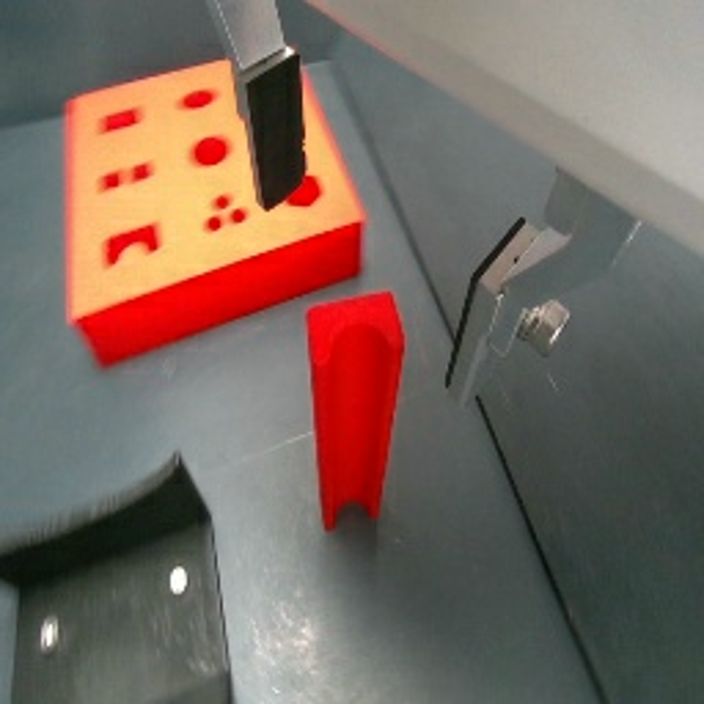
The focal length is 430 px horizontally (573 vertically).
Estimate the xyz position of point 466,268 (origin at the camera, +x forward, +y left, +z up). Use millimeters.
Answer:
(356, -101, 52)

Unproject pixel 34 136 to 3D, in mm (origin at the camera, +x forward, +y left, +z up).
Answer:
(482, 351, 184)

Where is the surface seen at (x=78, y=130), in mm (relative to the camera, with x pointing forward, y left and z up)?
(404, 252, 158)

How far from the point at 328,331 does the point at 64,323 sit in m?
0.30

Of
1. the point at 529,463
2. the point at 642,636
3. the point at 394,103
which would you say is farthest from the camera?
the point at 394,103

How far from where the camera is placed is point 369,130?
1.551ft

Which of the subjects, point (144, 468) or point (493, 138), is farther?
point (493, 138)

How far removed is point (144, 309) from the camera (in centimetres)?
32.7

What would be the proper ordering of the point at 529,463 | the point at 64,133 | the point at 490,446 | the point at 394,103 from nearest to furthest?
the point at 529,463
the point at 490,446
the point at 394,103
the point at 64,133

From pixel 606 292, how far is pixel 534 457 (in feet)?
0.31

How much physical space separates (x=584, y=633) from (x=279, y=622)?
0.18 metres

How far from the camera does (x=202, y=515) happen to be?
0.923 feet

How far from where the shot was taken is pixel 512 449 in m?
0.30

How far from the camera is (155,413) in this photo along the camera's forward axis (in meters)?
0.33

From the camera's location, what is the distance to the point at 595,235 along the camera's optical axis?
86 millimetres

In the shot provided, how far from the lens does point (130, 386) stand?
34.0 cm

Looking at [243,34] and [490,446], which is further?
[490,446]

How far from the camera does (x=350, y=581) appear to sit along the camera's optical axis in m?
0.28

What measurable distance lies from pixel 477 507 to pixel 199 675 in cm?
19.4

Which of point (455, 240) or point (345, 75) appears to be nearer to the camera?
point (455, 240)

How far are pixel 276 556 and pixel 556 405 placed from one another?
0.20m

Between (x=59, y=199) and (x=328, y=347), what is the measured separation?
15.96 inches

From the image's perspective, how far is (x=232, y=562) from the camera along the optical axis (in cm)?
28.2
